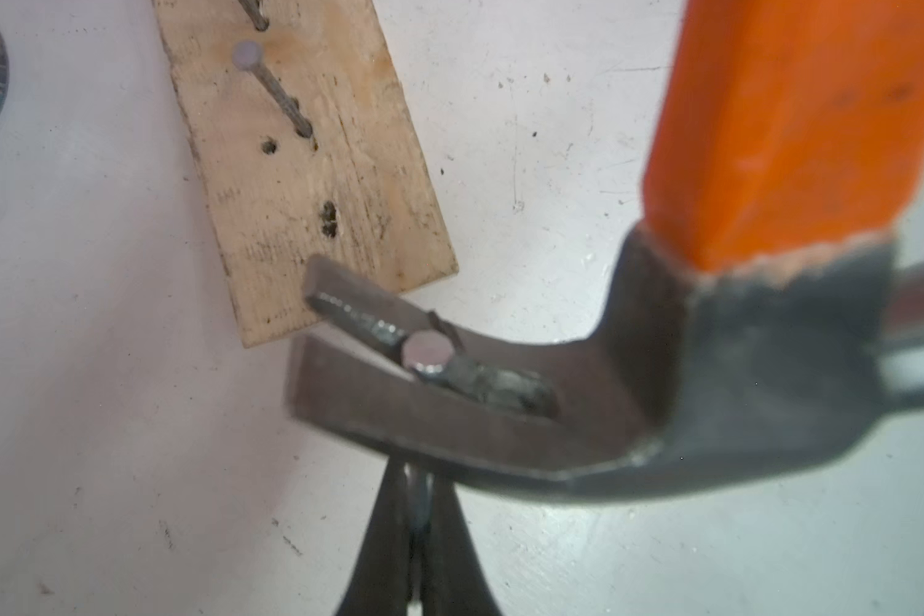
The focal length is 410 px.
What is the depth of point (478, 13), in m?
0.188
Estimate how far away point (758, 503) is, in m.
0.160
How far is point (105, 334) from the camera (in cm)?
18.6
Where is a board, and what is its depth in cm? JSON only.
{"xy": [337, 196], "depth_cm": 14.4}
